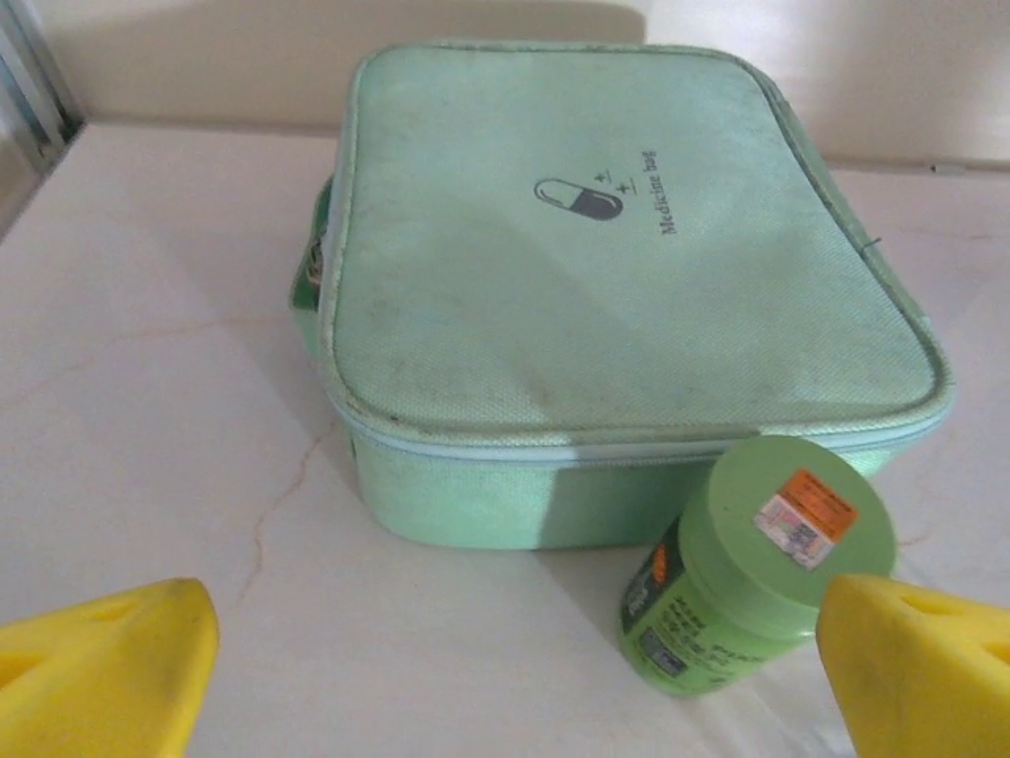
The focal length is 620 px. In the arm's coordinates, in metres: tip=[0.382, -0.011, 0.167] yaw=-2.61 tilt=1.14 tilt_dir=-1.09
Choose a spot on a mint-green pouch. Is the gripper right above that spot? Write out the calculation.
Mint-green pouch: at (594, 267)
Spot straight below the gripper: below the picture
Gap right in the picture ≈ 0.036 m
Gap up in the picture ≈ 0.145 m
Picture right, in the arm's axes = (cos(yaw), sin(yaw)) = (cos(-2.61), sin(-2.61)) = (-0.862, -0.507)
Picture up, in the arm's axes = (-sin(yaw), cos(yaw)) = (0.507, -0.862)
Move = gap right * picture right + gap up * picture up = 0.036 * (-0.862, -0.507) + 0.145 * (0.507, -0.862) = (0.042, -0.143) m
Target = tip + move = (0.382, -0.011) + (0.042, -0.143) = (0.424, -0.154) m
Length of the move = sqrt(0.042^2 + (-0.143)^2) = 0.149 m
Lined up (within 0.02 m)? 0.149 >= 0.02, so no
